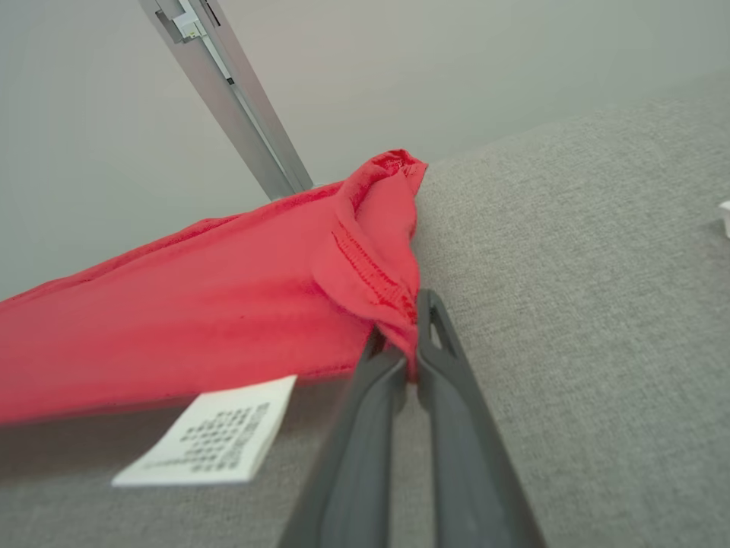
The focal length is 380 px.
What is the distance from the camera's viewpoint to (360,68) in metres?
0.471

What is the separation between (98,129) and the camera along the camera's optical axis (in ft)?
1.702

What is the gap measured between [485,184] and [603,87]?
410mm

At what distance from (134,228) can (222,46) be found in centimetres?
32.9

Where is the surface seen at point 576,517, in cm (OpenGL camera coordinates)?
(5.8, -6.7, -9.7)

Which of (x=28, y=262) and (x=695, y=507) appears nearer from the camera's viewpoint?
(x=695, y=507)

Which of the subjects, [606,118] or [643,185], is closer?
[643,185]

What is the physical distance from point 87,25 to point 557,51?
564mm

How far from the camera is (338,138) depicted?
533 mm

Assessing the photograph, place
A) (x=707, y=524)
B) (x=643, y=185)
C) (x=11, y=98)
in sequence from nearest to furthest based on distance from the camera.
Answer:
(x=707, y=524), (x=643, y=185), (x=11, y=98)

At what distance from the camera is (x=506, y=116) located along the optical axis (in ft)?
1.670

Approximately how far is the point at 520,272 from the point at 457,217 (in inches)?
2.28

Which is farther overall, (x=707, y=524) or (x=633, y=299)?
(x=633, y=299)

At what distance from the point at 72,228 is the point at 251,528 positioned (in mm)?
673

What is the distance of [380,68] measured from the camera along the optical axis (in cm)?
47.2

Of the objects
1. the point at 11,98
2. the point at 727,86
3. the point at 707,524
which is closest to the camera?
the point at 707,524

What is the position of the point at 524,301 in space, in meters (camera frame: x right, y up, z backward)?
(0.066, -0.011, -0.149)

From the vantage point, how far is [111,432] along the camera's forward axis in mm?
180

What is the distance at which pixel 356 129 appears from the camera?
52.4 centimetres

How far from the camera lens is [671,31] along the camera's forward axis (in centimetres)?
43.4

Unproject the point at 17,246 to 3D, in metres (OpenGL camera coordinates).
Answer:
(-0.571, 0.044, -0.648)

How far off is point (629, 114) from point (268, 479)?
0.953 ft

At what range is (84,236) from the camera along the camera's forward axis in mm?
635
